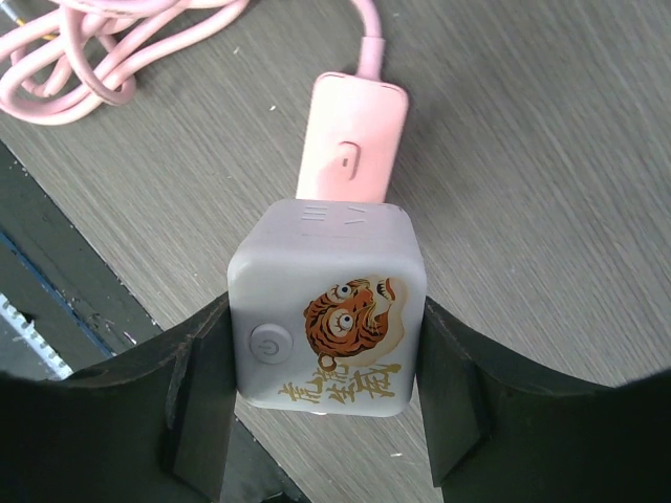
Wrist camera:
In the actual world, the worktop @ (524,157) is how far from the pink plastic power strip @ (351,147)? ~87 mm
depth of the pale rounded plastic cube plug @ (327,315) I'd say 117 mm.
Would you say the worktop @ (524,157) lies more than 300 mm from where the camera is? (Y/N) N
How far is the pink plastic power strip @ (351,147) from where the picture was taken? 194 mm from the camera.
Can you tell how far the surface at (461,412) is from the camera? That's 90 mm.
From where the camera stands, is the surface at (539,464) or the surface at (614,323) closer? The surface at (539,464) sits closer.
Which is nearer to us in this shot, the surface at (347,265) or the surface at (310,193)? That would be the surface at (347,265).
What's the depth of the surface at (157,474) in this frame? About 76 mm.
